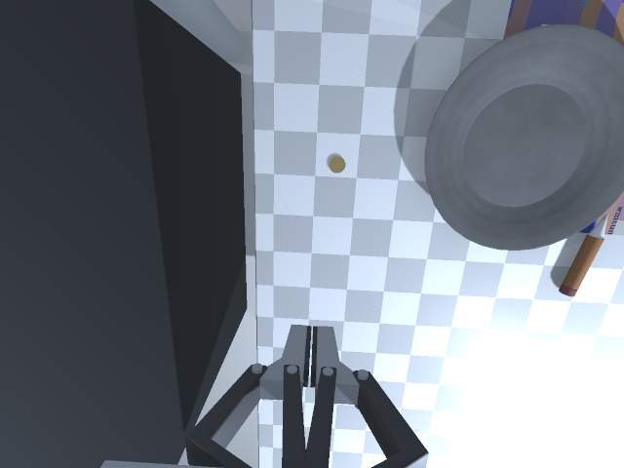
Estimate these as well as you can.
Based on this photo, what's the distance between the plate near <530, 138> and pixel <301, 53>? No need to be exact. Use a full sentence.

Taking depth into account, the plate near <530, 138> and pixel <301, 53> are 29 centimeters apart.

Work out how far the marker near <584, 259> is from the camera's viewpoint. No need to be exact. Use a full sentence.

Judging by eye, the marker near <584, 259> is 39 centimeters from the camera.

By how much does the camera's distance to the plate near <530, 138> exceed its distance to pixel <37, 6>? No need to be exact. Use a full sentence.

The difference in camera distance, the plate near <530, 138> minus pixel <37, 6>, is 8 centimeters.

